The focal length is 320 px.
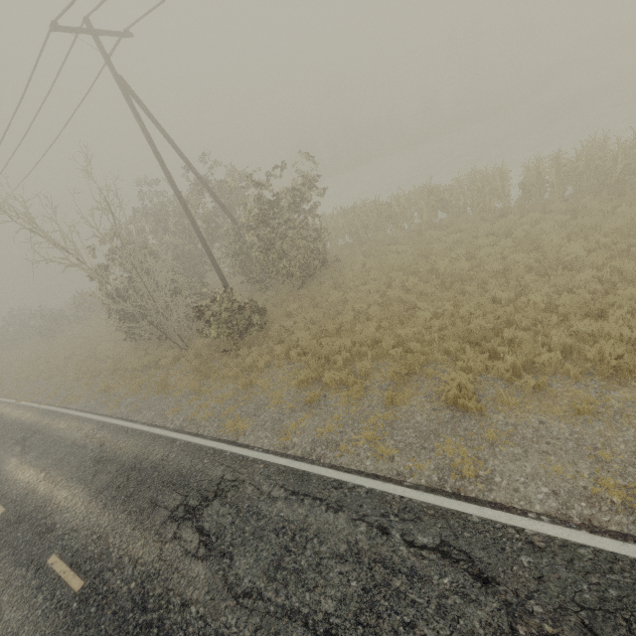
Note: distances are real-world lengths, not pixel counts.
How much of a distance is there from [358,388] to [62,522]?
867 centimetres

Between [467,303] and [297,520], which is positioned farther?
[467,303]

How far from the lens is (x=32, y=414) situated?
15773mm

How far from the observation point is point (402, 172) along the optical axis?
31656mm

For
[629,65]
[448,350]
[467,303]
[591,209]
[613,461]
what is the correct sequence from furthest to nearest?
1. [629,65]
2. [591,209]
3. [467,303]
4. [448,350]
5. [613,461]

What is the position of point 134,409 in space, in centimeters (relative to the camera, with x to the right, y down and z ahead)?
(-723, 362, 1254)

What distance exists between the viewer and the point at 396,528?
210 inches

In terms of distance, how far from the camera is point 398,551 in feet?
16.5

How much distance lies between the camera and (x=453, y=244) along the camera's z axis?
13.5 meters

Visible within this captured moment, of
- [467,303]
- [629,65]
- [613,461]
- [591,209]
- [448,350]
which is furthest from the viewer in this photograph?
[629,65]

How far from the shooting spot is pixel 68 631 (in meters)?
5.98

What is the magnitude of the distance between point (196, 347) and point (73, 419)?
5785 millimetres

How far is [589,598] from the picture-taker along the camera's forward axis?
12.7ft

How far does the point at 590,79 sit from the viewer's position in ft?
109

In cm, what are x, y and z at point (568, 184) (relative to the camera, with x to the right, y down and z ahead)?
(1129, -602, 1431)

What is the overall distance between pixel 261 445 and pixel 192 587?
307 centimetres

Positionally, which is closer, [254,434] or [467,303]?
[254,434]

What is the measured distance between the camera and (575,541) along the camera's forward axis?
4.37m

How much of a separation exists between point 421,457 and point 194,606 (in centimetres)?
483

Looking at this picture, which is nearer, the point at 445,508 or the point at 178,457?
the point at 445,508

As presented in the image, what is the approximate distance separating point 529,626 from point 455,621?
33.3 inches
